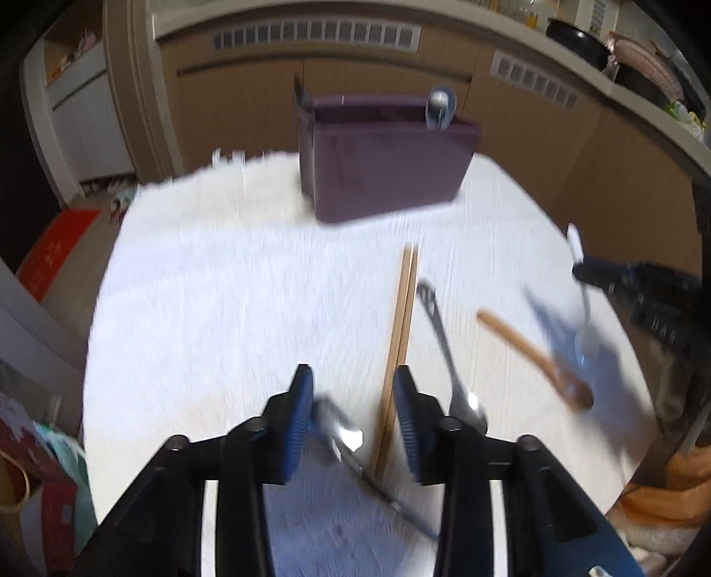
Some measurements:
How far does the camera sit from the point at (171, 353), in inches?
6.9
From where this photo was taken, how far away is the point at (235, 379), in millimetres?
173
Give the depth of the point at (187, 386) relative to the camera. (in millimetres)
165
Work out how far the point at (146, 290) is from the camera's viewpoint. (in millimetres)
203
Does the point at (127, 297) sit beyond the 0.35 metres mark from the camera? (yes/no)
No.
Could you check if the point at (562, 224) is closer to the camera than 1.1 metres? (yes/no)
Yes.
